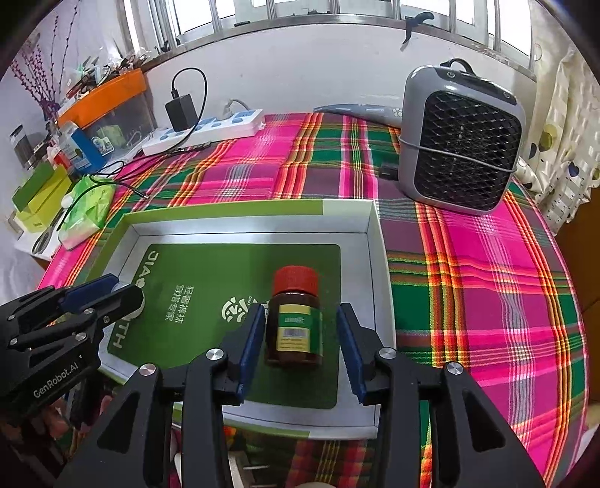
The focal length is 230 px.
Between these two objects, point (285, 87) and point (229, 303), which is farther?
point (285, 87)

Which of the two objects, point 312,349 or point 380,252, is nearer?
point 312,349

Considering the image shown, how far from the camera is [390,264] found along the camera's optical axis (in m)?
0.162

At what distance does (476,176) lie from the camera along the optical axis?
146 mm

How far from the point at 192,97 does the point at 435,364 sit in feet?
2.321

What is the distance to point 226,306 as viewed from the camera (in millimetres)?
154

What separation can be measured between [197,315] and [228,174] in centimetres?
17.2

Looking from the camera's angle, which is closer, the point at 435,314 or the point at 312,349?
the point at 312,349

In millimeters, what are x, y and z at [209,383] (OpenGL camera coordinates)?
(-29, -42, -62)

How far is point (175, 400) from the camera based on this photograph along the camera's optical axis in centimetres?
6.3

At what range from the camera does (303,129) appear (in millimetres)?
329

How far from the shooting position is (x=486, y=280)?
0.141 metres

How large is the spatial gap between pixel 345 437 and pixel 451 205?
0.201 m

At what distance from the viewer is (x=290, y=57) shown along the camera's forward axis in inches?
15.01

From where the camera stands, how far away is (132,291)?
0.418ft

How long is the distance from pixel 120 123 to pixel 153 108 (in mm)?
145

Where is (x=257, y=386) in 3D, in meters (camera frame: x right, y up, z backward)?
(-0.024, -0.079, -0.119)

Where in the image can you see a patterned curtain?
[563, 124]
